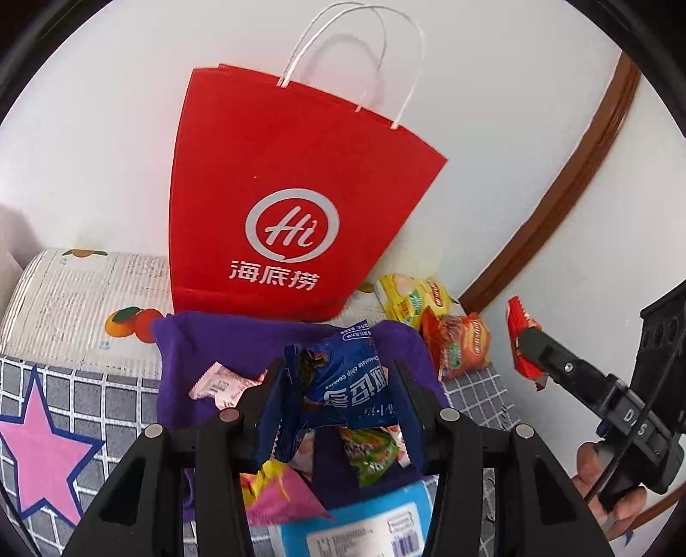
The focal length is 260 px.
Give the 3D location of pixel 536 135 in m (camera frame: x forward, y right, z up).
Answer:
(0.322, 0.377, 0.310)

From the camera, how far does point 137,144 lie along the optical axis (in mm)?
197

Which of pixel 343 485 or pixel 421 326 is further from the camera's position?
pixel 421 326

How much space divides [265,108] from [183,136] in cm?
6.1

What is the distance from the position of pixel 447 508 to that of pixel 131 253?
1.430 ft

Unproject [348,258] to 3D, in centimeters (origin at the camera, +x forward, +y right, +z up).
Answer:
(27.8, 1.0, 4.1)

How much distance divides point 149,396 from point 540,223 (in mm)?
796

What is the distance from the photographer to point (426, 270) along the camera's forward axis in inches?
21.78

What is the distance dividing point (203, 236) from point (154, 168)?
143 mm

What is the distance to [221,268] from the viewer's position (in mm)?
247

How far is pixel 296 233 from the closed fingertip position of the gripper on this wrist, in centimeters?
14.4

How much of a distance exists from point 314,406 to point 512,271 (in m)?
0.68

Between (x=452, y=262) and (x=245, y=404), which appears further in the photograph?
(x=452, y=262)

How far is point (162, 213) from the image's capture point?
280mm

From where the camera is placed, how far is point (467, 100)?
0.864ft

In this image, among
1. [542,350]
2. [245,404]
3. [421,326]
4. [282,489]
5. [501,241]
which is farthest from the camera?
[501,241]

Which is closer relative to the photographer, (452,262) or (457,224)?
(457,224)

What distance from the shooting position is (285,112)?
5.75 inches

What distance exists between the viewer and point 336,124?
6.39 inches

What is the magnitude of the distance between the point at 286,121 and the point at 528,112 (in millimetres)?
438

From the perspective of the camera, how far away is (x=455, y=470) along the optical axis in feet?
0.17

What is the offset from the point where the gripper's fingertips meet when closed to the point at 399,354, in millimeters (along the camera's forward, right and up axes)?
(239, 89, -48)

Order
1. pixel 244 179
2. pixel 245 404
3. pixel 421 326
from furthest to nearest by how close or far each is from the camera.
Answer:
pixel 421 326
pixel 244 179
pixel 245 404

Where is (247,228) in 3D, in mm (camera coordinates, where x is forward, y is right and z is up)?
(217, -81, 61)

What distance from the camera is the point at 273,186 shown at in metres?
0.19

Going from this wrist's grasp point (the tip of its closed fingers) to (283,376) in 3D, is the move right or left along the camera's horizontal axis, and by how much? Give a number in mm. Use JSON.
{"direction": "left", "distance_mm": 23}

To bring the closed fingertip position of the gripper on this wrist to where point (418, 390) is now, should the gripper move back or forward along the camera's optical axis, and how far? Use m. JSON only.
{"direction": "back", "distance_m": 0.042}
